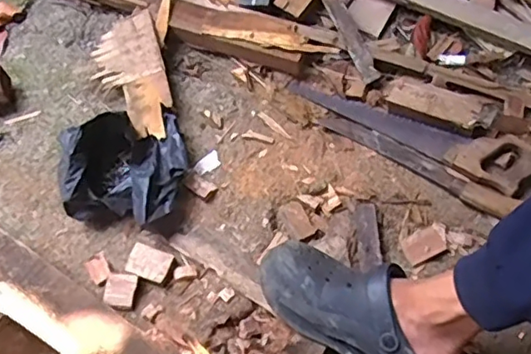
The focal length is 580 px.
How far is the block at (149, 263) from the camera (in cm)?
78.2
